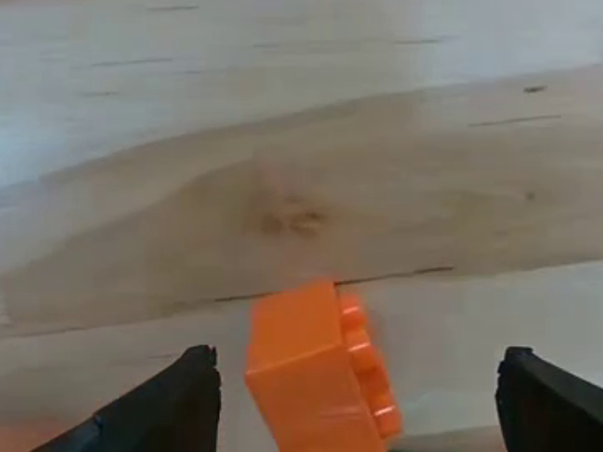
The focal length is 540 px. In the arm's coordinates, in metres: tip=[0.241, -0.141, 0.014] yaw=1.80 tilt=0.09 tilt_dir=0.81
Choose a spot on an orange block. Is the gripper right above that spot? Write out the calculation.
Orange block: pixel (319, 387)
Going straight down, the gripper lands at: (361, 370)
Error right in the image ≈ -0.009 m
Error up in the image ≈ 0.004 m
Image right, in the arm's axes = (cos(yaw), sin(yaw)) = (cos(1.80), sin(1.80)) = (-0.227, 0.974)
Image up, in the arm's axes = (-sin(yaw), cos(yaw)) = (-0.974, -0.227)
Move = error right × image right + error up × image up = -0.009 × (-0.227, 0.974) + 0.004 × (-0.974, -0.227) = (-0.002, -0.010) m
New position = tip + move = (0.241, -0.141) + (-0.002, -0.010) = (0.239, -0.151) m
Distance to move = √((-0.002)² + (-0.010)²) = 0.010 m
Lined up (within 0.02 m)? 0.010 < 0.02, so yes
